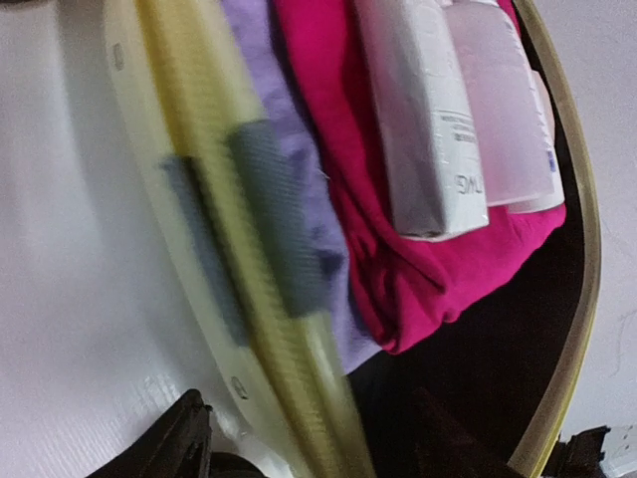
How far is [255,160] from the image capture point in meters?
0.070

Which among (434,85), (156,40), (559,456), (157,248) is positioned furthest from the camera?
(559,456)

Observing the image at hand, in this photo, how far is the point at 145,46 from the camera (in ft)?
0.218

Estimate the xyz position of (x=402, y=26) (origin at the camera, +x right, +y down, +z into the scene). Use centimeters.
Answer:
(3.3, -7.4, 10.3)

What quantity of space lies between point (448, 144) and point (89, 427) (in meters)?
0.188

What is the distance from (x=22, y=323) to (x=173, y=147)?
111 millimetres

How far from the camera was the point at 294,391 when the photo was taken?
0.074 meters

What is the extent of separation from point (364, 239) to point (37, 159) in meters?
0.143

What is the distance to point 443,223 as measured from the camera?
0.107 metres

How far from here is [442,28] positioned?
0.357 feet

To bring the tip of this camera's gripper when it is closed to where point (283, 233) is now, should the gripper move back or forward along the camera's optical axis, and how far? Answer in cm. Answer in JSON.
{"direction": "back", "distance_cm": 2.1}

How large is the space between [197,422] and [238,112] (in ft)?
0.277

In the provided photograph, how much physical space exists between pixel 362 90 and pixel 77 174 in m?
0.125

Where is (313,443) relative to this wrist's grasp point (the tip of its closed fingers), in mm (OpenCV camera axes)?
(2, 1, -17)

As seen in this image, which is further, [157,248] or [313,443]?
[157,248]

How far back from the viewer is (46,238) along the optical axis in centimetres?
11.4

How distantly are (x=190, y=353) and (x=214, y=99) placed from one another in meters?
0.123

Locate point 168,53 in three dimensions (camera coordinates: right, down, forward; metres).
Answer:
(-0.032, -0.041, 0.065)

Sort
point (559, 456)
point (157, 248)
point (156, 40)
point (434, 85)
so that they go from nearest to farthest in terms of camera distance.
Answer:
point (156, 40) → point (434, 85) → point (157, 248) → point (559, 456)

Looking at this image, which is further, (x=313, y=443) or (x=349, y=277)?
(x=349, y=277)

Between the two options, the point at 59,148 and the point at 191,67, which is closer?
the point at 191,67

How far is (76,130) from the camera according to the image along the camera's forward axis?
124 mm

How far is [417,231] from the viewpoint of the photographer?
0.375 ft

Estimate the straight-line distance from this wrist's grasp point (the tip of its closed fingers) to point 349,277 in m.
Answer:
0.049

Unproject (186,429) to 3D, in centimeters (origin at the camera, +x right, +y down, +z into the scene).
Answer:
(-3.3, 5.2, 7.6)

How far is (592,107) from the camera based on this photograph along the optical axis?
0.351 meters

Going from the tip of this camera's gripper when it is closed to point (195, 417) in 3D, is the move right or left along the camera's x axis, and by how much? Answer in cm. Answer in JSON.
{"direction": "left", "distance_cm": 3.2}
